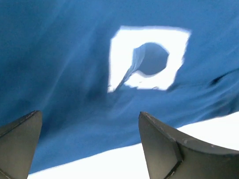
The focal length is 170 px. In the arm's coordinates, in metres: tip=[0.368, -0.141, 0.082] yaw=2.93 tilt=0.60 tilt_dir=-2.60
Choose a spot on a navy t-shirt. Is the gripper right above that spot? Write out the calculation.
Navy t-shirt: pixel (59, 49)
Spot straight below the gripper: (66, 87)
Gap right in the image ≈ -0.005 m
Gap up in the image ≈ 0.044 m
Image right, in the arm's axes = (cos(yaw), sin(yaw)) = (cos(2.93), sin(2.93)) = (-0.978, 0.210)
Image up, in the arm's axes = (-sin(yaw), cos(yaw)) = (-0.210, -0.978)
Move = gap right · image right + gap up · image up = -0.005 · (-0.978, 0.210) + 0.044 · (-0.210, -0.978) = (-0.004, -0.044) m
Target = tip + move = (0.368, -0.141) + (-0.004, -0.044) = (0.364, -0.185) m
Distance to move = √((-0.004)² + (-0.044)²) = 0.044 m
Lined up (within 0.02 m)? 0.044 ≥ 0.02, so no
